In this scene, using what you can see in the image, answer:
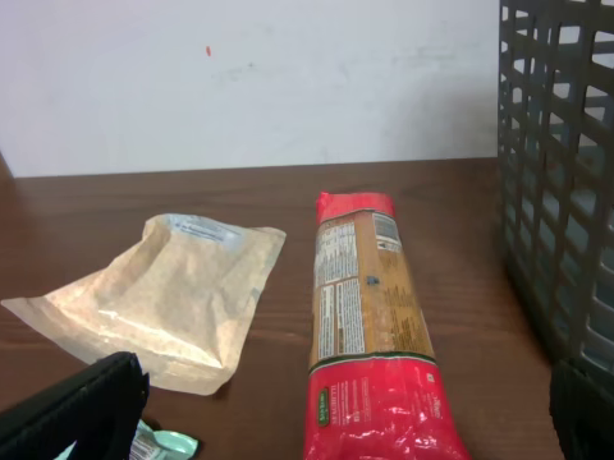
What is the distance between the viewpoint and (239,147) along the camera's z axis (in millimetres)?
636

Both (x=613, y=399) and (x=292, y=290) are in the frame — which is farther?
(x=292, y=290)

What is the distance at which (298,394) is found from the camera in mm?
287

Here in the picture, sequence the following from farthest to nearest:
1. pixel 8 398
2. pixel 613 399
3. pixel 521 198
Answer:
pixel 8 398
pixel 521 198
pixel 613 399

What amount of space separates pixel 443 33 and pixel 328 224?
1.011 ft

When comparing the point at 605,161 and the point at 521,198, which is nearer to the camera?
the point at 605,161

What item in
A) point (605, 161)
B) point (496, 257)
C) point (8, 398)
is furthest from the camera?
point (496, 257)

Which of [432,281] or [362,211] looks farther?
[362,211]

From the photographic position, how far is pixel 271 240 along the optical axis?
0.442 m

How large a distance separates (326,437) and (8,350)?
0.287m

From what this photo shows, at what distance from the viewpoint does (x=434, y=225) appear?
44.9cm

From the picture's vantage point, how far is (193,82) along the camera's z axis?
59.3cm

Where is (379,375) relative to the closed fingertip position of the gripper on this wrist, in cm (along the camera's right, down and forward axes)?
(3.6, 5.5, 15.7)

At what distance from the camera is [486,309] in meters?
0.330

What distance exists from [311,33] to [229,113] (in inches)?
6.34

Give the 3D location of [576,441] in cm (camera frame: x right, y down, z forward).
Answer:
(5.5, 4.3, 7.9)

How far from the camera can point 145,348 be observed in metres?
0.315

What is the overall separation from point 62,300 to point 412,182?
0.407 metres

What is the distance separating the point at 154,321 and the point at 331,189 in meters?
0.298

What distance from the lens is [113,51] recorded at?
0.585 meters

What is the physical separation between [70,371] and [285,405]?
6.84 inches

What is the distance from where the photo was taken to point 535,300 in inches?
11.32

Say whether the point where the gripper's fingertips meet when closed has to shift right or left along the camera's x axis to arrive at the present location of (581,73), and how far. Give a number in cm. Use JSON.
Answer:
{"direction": "right", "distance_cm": 12.0}

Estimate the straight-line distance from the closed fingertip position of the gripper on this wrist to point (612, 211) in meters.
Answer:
0.160

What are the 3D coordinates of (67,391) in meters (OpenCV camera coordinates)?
(-0.042, 0.028, 0.076)

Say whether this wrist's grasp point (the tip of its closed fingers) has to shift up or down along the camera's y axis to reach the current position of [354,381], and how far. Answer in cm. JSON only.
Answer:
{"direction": "down", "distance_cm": 5.9}

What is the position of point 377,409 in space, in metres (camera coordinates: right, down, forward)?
(0.041, 0.102, 0.233)
